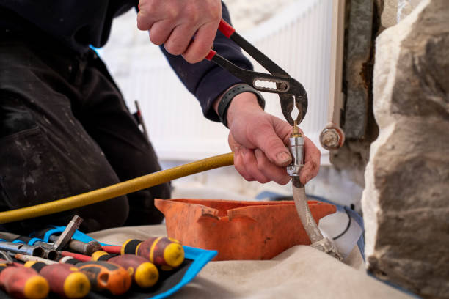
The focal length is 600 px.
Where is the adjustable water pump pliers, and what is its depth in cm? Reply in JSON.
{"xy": [254, 78], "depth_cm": 98.6}
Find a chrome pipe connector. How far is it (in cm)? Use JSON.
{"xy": [296, 155], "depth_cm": 95.3}
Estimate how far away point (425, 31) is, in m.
0.78
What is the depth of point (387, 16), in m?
1.19
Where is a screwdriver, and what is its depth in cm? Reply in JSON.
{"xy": [95, 273], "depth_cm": 79.0}
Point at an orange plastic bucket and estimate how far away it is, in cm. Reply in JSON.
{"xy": [238, 225], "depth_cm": 99.3}
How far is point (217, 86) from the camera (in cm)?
120.9
